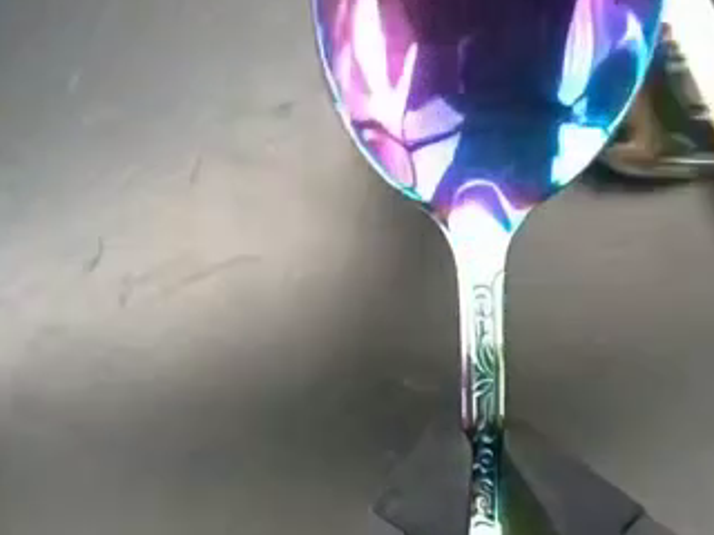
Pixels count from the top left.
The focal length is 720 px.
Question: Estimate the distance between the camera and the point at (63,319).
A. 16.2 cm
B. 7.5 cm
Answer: A

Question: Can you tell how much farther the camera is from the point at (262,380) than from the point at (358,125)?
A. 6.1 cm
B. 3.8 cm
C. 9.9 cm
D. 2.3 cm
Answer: A

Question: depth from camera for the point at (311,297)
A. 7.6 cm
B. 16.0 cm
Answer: B

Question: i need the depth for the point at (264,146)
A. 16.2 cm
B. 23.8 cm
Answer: A

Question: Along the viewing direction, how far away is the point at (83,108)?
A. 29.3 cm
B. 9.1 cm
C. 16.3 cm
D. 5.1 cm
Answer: C

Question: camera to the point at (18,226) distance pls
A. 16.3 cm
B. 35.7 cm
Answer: A

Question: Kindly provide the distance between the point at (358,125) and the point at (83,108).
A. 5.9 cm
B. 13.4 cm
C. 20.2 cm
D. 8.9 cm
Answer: D

